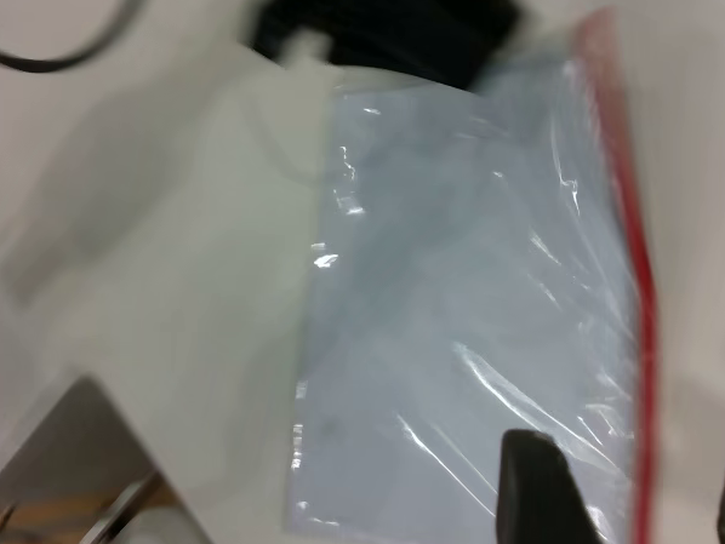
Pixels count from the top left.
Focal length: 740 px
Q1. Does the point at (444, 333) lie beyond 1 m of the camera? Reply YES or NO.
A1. NO

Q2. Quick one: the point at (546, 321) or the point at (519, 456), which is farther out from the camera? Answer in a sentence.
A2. Of the pair the point at (519, 456) and the point at (546, 321), the one farther out is the point at (546, 321).

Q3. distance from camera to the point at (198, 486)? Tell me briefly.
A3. The point at (198, 486) sits 0.535 m from the camera.

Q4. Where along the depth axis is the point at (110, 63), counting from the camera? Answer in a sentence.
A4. Measured from the camera, the point at (110, 63) is 0.620 m away.

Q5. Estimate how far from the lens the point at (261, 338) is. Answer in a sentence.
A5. From the viewpoint of this photo, the point at (261, 338) is 0.530 m away.

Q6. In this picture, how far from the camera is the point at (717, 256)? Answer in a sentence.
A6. Along the camera's viewing axis, the point at (717, 256) is 0.418 m out.

